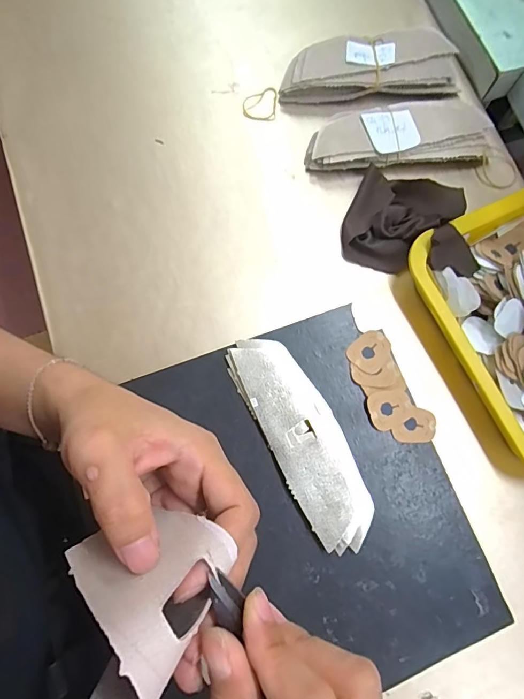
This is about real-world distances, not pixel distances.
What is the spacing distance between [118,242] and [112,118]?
0.151m

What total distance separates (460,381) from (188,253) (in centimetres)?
30.1

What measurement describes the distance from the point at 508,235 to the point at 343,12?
0.356 m

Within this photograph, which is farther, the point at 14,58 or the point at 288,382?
the point at 14,58

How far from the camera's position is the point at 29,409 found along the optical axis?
241 millimetres

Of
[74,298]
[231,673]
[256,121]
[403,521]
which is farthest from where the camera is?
[256,121]

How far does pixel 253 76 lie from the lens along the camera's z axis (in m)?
0.474

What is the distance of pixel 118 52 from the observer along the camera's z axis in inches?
18.98

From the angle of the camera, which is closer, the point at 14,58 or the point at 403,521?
the point at 403,521

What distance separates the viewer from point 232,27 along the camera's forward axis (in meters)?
0.490

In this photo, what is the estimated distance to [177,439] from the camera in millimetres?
192

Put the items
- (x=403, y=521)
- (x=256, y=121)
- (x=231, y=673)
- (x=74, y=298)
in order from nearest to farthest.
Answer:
(x=231, y=673)
(x=403, y=521)
(x=74, y=298)
(x=256, y=121)

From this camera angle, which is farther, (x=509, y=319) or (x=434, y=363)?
(x=434, y=363)

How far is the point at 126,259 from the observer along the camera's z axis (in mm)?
427

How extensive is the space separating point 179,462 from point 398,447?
240mm

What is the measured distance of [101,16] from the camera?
497 millimetres

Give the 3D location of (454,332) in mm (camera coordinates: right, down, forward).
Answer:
(175, -15, 379)

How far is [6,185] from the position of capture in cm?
125.6

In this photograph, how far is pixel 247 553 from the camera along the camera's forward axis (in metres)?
0.186

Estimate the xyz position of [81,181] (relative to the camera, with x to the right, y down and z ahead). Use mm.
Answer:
(-194, -180, 445)

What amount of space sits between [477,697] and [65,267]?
53.8 cm

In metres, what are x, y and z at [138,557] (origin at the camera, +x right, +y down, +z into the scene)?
(-0.049, 0.083, 0.166)

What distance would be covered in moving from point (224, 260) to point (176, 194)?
94mm
